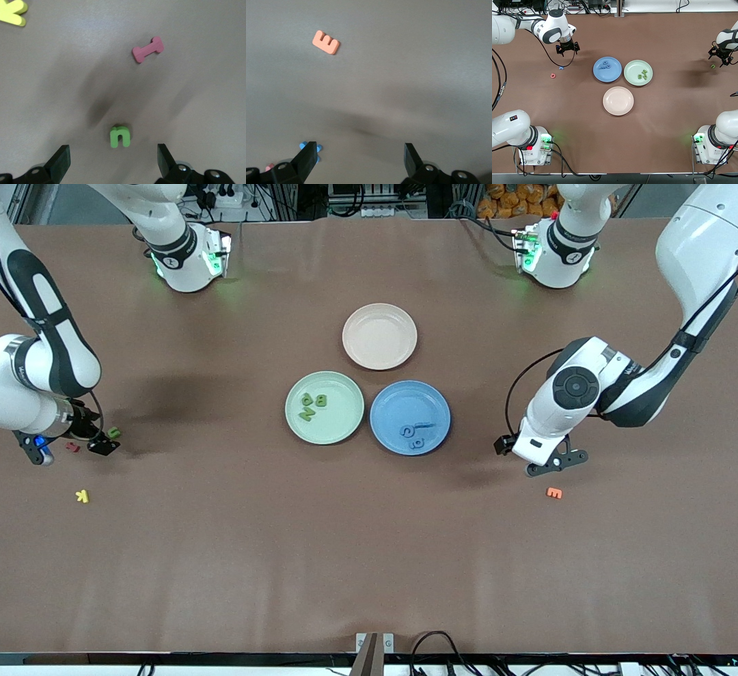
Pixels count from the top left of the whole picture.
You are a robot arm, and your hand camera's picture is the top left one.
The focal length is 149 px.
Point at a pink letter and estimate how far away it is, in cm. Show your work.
Pixel: (148, 49)
Opposite edges: (133, 57), (162, 42)
Apparent size = √((162 - 133)² + (57 - 42)²) = 33 px
Actual size ≈ 3.4 cm
Depth = focal length · actual size / apparent size = 149 · 3.4 / 33 = 15.4 cm
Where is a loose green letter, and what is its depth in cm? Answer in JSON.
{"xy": [126, 134], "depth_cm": 17.5}
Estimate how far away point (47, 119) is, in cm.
16.6
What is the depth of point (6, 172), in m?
0.175
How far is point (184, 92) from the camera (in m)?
0.179
